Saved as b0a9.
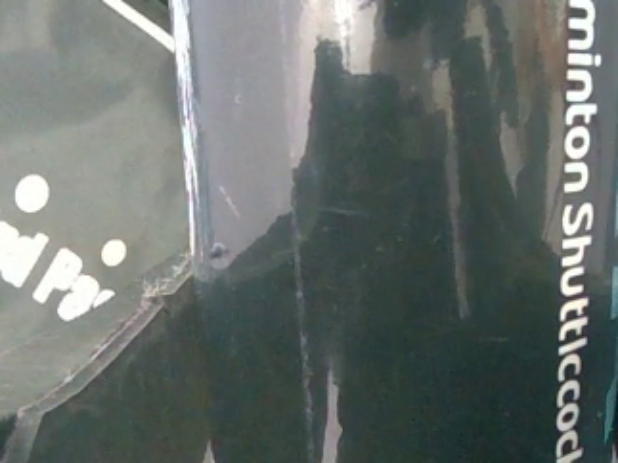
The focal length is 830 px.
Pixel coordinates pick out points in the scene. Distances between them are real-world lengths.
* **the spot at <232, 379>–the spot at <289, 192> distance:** 1 in
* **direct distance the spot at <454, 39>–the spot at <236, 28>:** 1 in
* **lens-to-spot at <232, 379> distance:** 4 in
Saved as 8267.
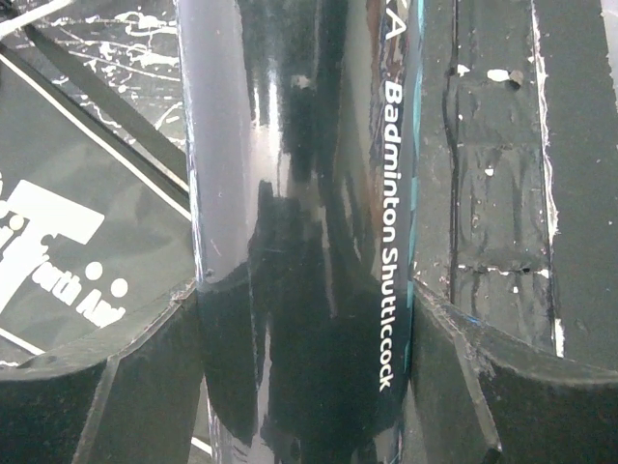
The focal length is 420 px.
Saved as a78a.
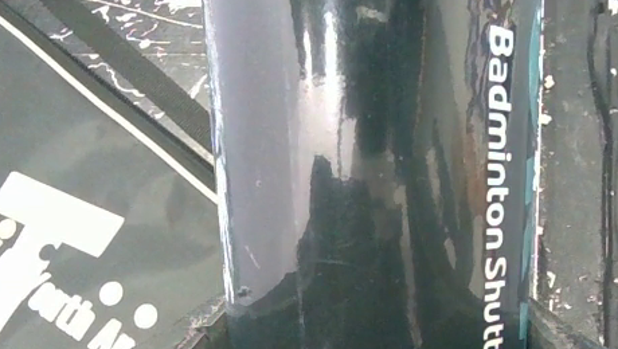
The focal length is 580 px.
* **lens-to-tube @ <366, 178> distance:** 4 in
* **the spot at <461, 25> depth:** 4 in
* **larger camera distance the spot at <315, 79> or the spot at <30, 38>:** The spot at <30, 38>
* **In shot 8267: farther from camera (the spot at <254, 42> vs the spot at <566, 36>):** The spot at <566, 36>
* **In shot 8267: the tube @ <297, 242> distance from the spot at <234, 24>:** 2 in
